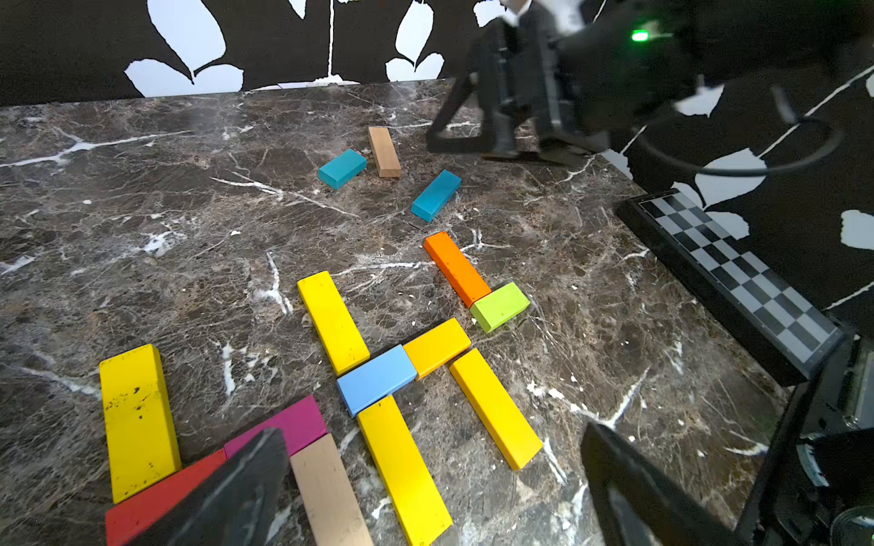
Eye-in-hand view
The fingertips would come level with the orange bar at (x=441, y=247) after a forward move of 10.2 in.
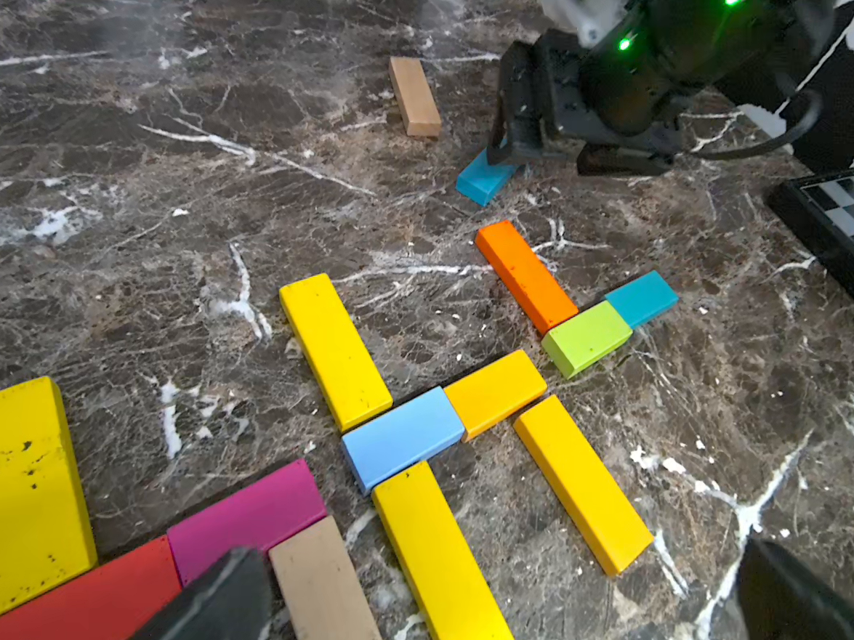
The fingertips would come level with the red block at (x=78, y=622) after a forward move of 1.9 in.
